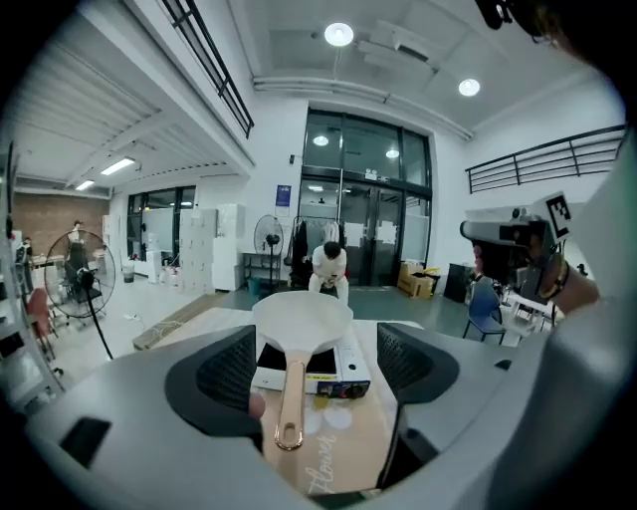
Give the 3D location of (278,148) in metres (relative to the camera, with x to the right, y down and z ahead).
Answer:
(-0.946, -2.412, 2.987)

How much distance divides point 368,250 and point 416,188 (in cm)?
227.7

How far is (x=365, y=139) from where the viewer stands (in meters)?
3.509

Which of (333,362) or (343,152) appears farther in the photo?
(343,152)

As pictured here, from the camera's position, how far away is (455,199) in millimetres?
3498

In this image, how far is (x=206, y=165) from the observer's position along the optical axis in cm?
280.2

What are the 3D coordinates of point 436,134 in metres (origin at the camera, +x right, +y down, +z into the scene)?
(3.649, -3.722, 3.250)

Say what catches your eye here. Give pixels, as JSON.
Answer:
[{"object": "pan", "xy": [302, 318]}, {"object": "handle", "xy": [291, 393]}]

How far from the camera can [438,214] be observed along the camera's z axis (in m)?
3.483

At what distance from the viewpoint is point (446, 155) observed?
131.97 inches

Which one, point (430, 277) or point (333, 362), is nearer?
point (333, 362)

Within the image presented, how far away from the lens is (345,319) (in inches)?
17.34

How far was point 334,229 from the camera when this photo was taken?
298.7 cm

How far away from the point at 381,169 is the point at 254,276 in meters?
4.263

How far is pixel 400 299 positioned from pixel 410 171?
3.586m

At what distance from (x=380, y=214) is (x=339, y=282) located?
243.2cm

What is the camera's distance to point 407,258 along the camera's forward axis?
3.888 metres
